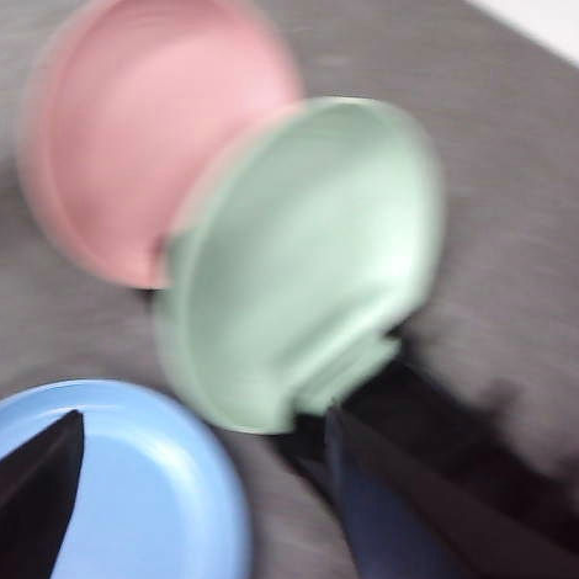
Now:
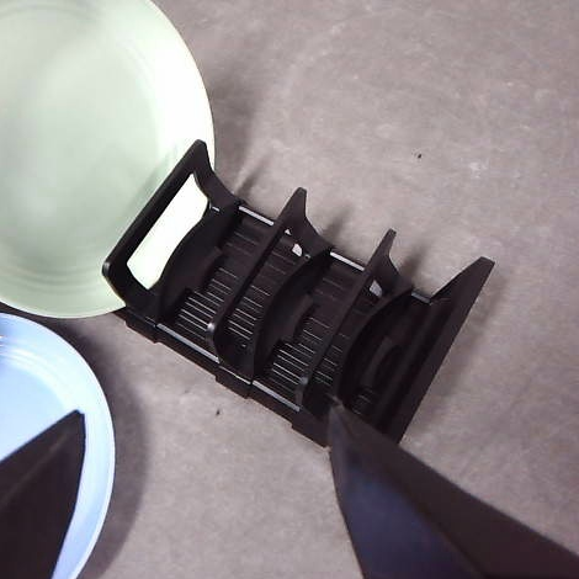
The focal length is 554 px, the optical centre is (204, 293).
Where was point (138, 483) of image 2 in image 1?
out of view
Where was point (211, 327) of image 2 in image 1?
hidden
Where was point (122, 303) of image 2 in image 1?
[286, 431]
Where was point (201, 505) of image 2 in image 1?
out of view
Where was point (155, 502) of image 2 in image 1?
out of view
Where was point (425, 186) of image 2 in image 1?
out of view
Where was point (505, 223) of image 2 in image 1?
out of view
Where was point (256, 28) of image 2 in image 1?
[457, 188]
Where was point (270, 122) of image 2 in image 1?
[456, 284]
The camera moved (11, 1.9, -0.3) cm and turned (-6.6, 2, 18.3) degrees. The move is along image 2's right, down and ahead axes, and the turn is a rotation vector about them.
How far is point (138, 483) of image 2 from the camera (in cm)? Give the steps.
Match in image 1: out of view, so can't triangulate
Estimated depth ≈ 34.1 cm
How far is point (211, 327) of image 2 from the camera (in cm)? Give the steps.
Match in image 1: hidden, so can't triangulate
Estimated depth ≈ 29.9 cm
